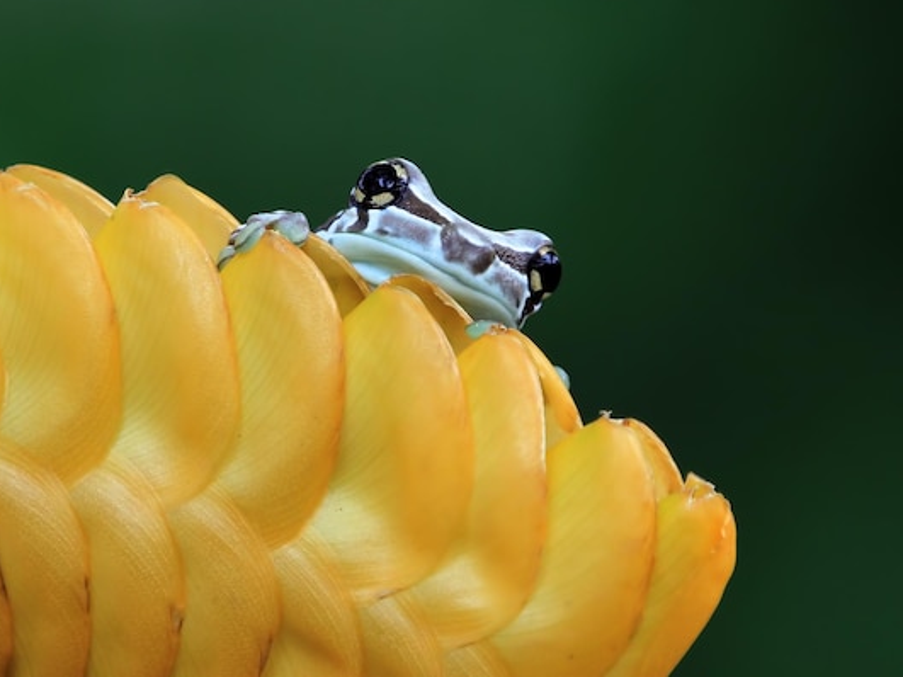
Input: From this vantage point, how far off is pixel (x=521, y=568)? No need to be exact.
Output: Approximately 19cm.
Input: how far away is the frog from the camera in this shot
No need to be exact.
Output: 23cm, roughly.
Input: What's the distance from my viewpoint to the yellow petal at (x=281, y=385)? No need to be exact.
Output: 18cm from the camera.
Input: What's the as-the-crow-flies distance from pixel (x=521, y=568) to the frog at (x=424, y=245)? No need to be exact.
Output: Estimated: 6cm.
Input: How far back from the lens is pixel (x=613, y=494)? No need to be exact.
Output: About 19cm from the camera.
Input: From this vantage point, how far off is pixel (x=177, y=380)? No need to be exact.
Output: Maybe 18cm.
